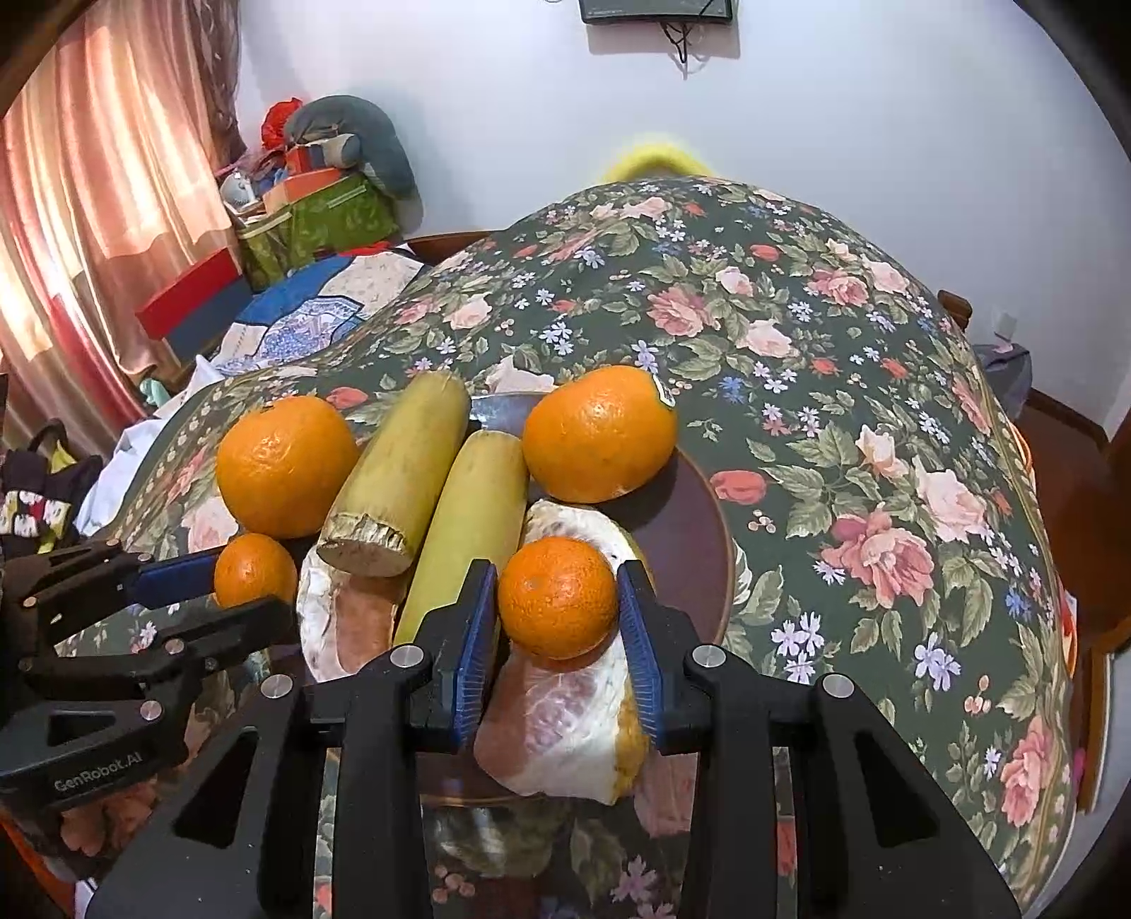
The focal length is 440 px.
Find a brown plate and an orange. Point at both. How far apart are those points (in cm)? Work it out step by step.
Brown plate: at (673, 518), depth ≈ 16.6 cm
Orange: at (606, 429), depth ≈ 15.2 cm
Difference across the image ≈ 4.4 cm
Depth difference = 16.6 - 15.2 = 1.4 cm
Distance = sqrt(difference across the image^2 + depth difference^2) = sqrt(4.4^2 + 1.4^2) = 4.6 cm
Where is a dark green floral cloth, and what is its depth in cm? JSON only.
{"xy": [846, 429], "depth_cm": 20.5}
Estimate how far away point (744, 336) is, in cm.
27.6
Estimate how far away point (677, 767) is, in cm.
10.9
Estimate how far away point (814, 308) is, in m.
0.29
